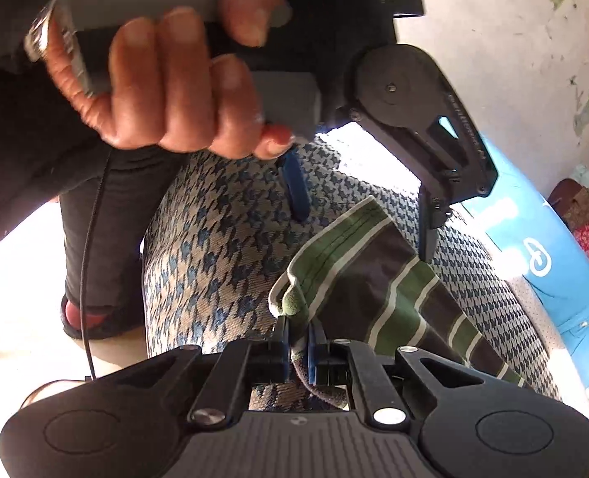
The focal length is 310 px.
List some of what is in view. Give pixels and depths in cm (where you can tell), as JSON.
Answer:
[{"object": "stained pale wall", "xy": [524, 48], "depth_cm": 73.7}, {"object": "green-and-brown striped cloth", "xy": [379, 292]}, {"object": "houndstooth cushion", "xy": [213, 263]}]

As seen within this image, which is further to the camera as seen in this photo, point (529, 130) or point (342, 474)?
point (529, 130)

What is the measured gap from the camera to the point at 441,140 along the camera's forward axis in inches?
5.63

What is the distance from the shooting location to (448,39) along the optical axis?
0.74 meters

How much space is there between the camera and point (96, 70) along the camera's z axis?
89 mm

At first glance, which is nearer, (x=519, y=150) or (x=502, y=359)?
(x=502, y=359)

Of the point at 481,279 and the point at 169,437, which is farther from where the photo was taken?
the point at 481,279

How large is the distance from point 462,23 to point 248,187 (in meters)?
0.99

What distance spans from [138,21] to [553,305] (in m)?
0.68

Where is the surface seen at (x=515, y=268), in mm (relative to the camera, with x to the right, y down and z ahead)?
(426, 52, 483)

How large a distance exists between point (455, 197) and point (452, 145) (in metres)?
0.03

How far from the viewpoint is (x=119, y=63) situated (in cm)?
8.8

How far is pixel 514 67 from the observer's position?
801 mm

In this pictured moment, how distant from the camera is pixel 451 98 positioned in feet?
0.40

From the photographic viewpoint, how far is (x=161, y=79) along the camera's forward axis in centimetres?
10.3

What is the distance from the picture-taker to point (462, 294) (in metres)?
0.31

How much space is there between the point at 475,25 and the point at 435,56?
207 mm

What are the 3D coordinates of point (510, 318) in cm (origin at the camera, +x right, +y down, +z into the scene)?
(31.3, 11.1, 35.6)
